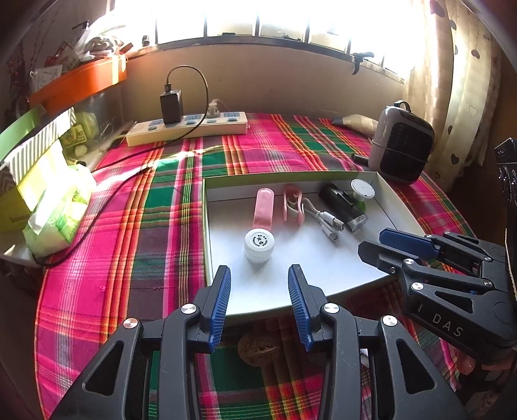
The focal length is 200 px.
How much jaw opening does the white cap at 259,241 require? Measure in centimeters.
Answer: about 2.5 cm
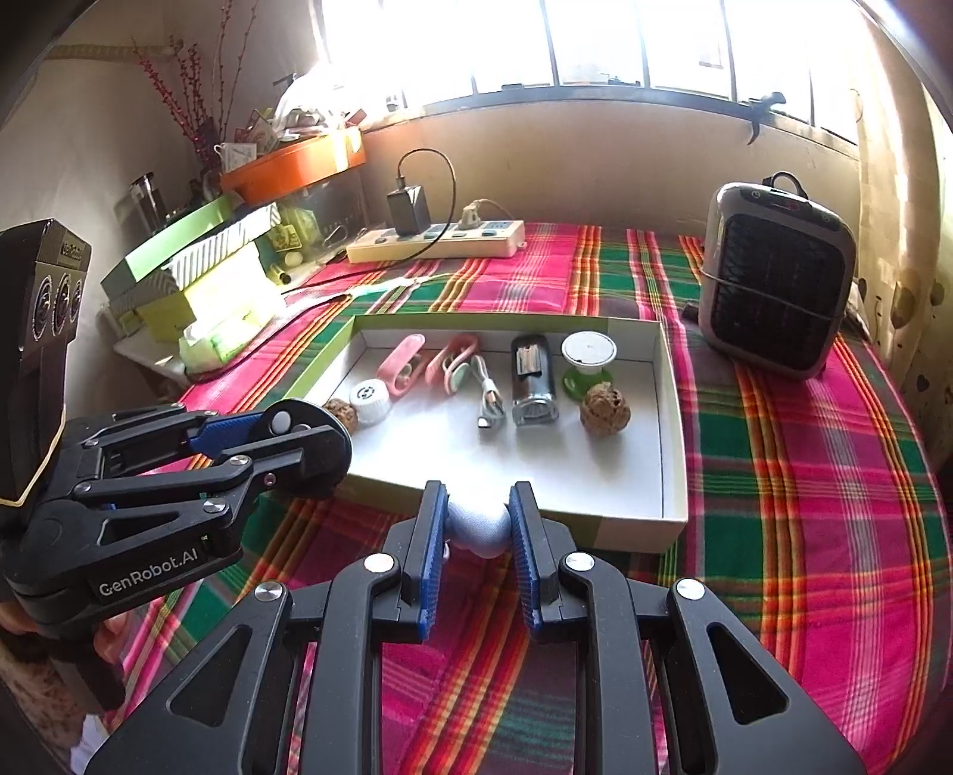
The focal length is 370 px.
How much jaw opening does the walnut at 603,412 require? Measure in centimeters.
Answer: about 2.8 cm
